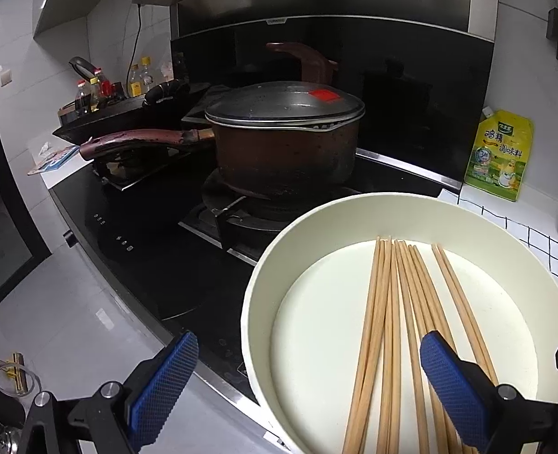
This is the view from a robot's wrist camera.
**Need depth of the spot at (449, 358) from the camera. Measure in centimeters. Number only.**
7.3

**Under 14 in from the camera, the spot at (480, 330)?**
yes

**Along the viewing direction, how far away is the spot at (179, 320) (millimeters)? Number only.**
261

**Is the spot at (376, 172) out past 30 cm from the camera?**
yes

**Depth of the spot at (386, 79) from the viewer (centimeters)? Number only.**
44.4

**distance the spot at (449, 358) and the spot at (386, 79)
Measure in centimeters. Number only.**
51.2

